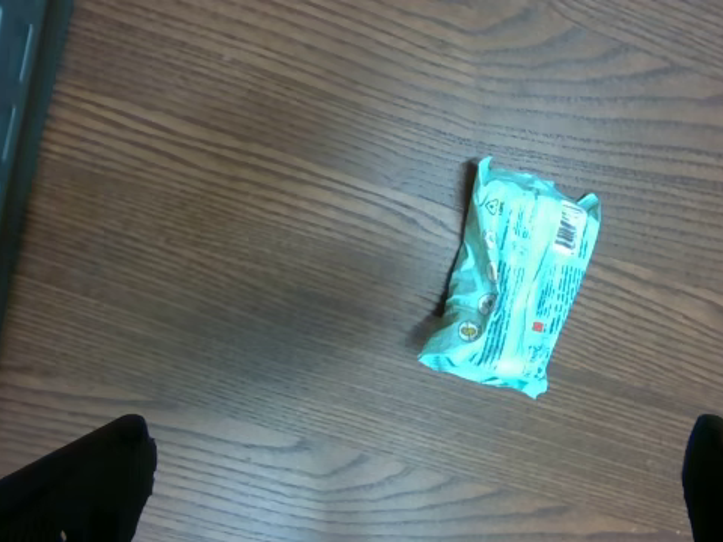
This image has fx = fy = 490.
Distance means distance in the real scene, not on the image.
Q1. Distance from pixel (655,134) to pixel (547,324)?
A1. Around 13.6 centimeters, point to point.

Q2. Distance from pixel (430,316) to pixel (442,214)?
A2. Around 6.2 centimeters, point to point.

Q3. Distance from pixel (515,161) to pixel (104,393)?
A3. Around 28.1 centimeters, point to point.

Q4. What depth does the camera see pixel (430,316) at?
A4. Its depth is about 29.6 centimeters.

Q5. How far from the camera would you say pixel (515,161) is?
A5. That's 28.3 centimeters.

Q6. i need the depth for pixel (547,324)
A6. Its depth is about 26.3 centimeters.

